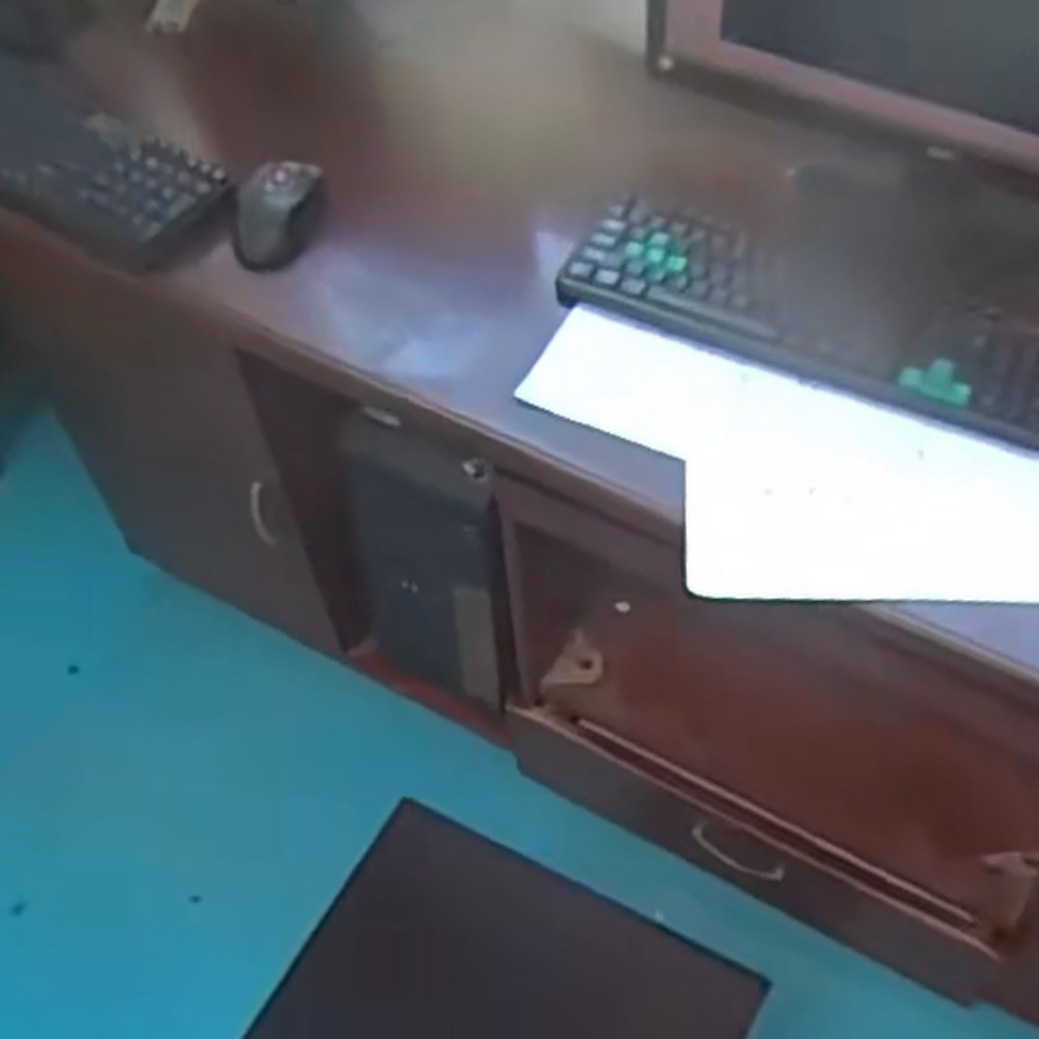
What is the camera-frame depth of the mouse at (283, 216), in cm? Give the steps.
Edges: (277, 160), (277, 271)
True size across the view ~ 9.4 cm
Apparent size = 271 - 160 = 111 px
Focal length ~ 1250 px
Depth = focal length * true size / apparent size = 1250 * 9.4 / 111 = 105.9 cm
